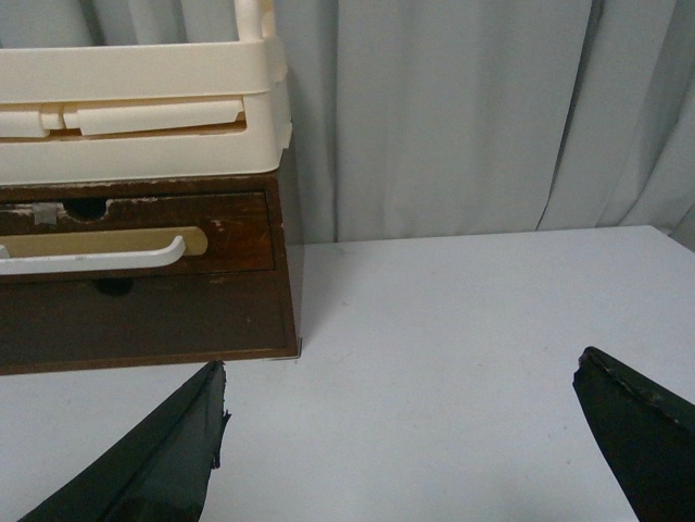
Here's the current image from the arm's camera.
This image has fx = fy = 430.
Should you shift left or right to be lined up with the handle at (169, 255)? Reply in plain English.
To grasp the handle at (169, 255), the jaws have to slide left.

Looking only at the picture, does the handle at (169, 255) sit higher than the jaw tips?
Yes.

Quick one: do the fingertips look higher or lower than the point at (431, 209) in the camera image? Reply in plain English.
In the camera image, the fingertips appear lower than the point at (431, 209).

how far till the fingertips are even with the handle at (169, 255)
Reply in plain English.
The gripper's remaining advance to be level with the handle at (169, 255) is 0.264m.

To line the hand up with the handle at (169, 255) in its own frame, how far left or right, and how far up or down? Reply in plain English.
Aligning the claw with the handle at (169, 255) in gripper coordinates takes 0.169m left and 0.116m down.

